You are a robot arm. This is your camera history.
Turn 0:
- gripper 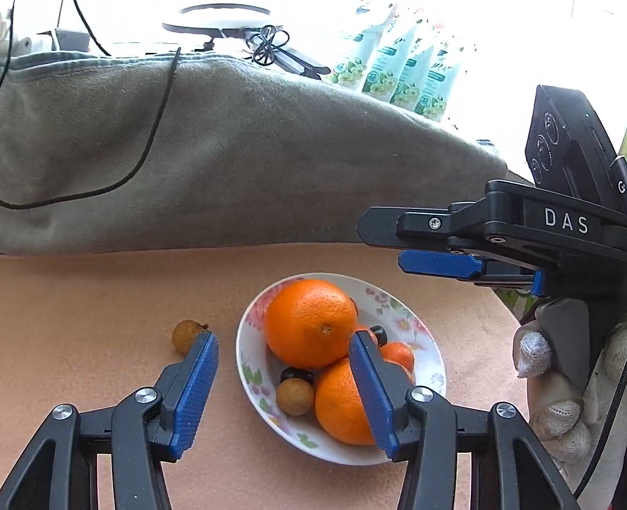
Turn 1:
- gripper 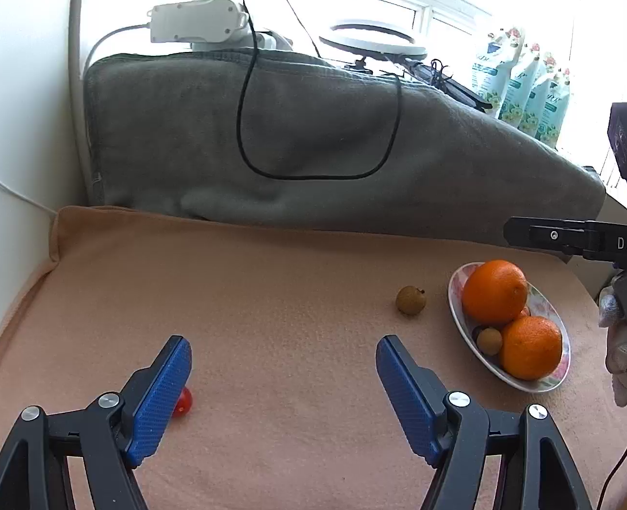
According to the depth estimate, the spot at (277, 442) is 0.167 meters from the camera.
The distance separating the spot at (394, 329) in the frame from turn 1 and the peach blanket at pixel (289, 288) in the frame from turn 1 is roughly 0.106 meters.
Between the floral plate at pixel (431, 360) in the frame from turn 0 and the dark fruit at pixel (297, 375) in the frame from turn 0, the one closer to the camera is the dark fruit.
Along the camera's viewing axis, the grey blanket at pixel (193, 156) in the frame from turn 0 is 0.215 meters out.
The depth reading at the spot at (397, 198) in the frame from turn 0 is 0.354 meters.
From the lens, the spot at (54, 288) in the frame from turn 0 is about 0.194 meters away.
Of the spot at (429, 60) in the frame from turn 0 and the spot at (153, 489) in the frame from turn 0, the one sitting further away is the spot at (429, 60) in the frame from turn 0.
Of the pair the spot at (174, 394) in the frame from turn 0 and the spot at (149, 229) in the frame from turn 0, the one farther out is the spot at (149, 229) in the frame from turn 0.
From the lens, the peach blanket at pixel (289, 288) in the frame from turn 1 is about 0.281 meters away.
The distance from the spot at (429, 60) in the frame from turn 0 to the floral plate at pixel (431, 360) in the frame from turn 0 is 0.490 meters.
